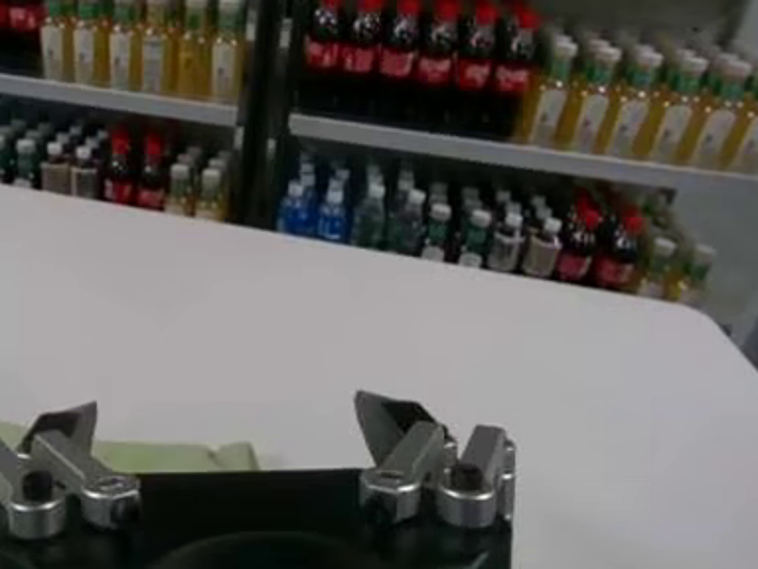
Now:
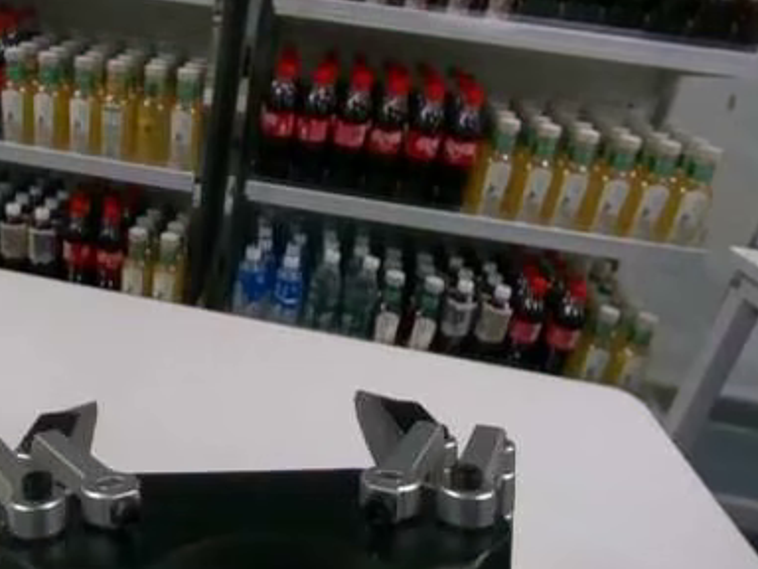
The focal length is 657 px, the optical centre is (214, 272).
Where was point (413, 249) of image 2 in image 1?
[459, 184]
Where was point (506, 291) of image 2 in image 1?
[555, 224]
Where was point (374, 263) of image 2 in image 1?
[419, 197]
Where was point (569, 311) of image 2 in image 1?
[621, 244]
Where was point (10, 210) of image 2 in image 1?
[52, 150]
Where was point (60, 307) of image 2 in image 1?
[117, 228]
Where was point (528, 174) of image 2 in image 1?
[583, 101]
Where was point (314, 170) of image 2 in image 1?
[360, 102]
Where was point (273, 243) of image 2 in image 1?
[315, 179]
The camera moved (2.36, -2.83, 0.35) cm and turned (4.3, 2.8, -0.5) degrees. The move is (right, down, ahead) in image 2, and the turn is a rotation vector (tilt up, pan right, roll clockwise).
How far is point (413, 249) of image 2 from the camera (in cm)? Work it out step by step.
Match in image 1: (459, 184)
Lens distortion: small
With the camera's turn undone = (459, 184) rotated by (-4.3, -2.8, 0.5) degrees = (422, 237)
Disparity in y = 237 − 249 = -12 px
Pixels from centre = 237 − 272 = -35 px
Depth = (focal length × move down − pixels from centre × move ahead) ÷ disparity = (657 × (-2.83) − (-35) × 0.35) ÷ (-12) = (-1859.31 − (-12.25)) ÷ (-12) = -1847.06 ÷ (-12) = 153.9 cm
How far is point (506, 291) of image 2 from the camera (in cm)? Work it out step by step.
Match in image 1: (555, 224)
Lens distortion: small
With the camera's turn undone = (555, 224) rotated by (-4.3, -2.8, 0.5) degrees = (515, 277)
Disparity in y = 277 − 291 = -14 px
Pixels from centre = 277 − 272 = 5 px
Depth = (focal length × move down − pixels from centre × move ahead) ÷ disparity = (657 × (-2.83) − 5 × 0.35) ÷ (-14) = (-1859.31 − 1.75) ÷ (-14) = -1861.06 ÷ (-14) = 132.9 cm
